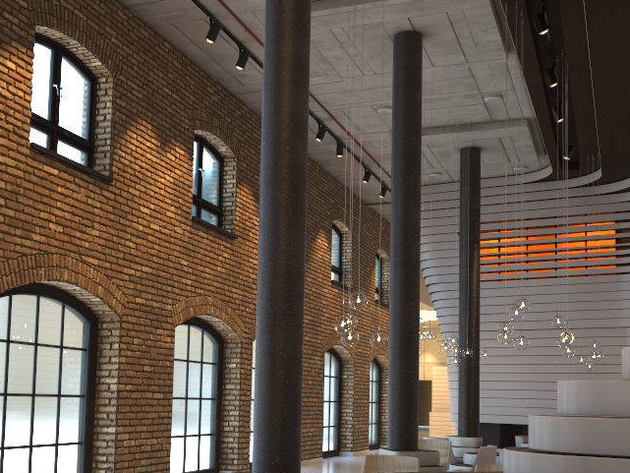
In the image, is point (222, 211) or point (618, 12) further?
point (222, 211)

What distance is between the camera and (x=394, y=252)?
1102 cm

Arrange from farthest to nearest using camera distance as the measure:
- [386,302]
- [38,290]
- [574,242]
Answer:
[386,302]
[574,242]
[38,290]

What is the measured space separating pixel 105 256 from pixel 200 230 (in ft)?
8.83

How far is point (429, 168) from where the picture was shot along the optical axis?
17992mm

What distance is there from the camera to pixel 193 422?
13.0 m

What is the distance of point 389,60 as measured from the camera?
490 inches

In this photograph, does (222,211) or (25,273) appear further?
(222,211)

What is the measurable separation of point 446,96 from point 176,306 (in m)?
5.62

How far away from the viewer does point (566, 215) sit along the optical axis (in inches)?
732

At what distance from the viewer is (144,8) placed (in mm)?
11109

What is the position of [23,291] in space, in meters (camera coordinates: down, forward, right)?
(0.59, 9.18, -3.17)

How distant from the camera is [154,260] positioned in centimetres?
1137

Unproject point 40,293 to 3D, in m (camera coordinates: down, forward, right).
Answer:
(0.63, 9.48, -3.07)

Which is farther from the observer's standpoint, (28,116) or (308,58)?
(28,116)

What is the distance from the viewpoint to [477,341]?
1585 cm

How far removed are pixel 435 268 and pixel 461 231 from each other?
11.5 ft

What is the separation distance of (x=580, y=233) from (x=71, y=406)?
43.5ft

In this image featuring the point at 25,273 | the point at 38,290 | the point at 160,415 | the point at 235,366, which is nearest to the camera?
the point at 25,273

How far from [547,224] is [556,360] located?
9.27ft

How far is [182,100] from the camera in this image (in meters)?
12.4

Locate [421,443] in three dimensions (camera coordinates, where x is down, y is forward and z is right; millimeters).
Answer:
(3054, 12773, 1571)

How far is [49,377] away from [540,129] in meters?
9.46
